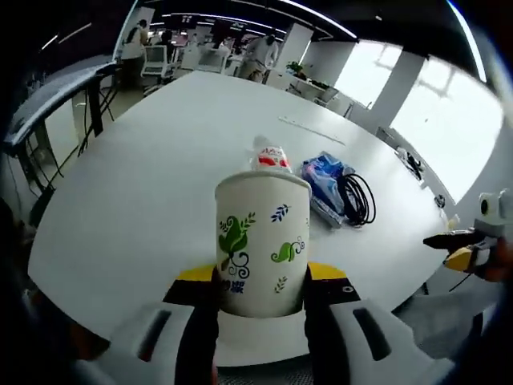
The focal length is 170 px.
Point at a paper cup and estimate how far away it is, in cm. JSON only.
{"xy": [262, 228], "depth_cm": 8.7}
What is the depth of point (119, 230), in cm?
14.5
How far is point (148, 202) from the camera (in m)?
0.186
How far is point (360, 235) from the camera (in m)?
0.272
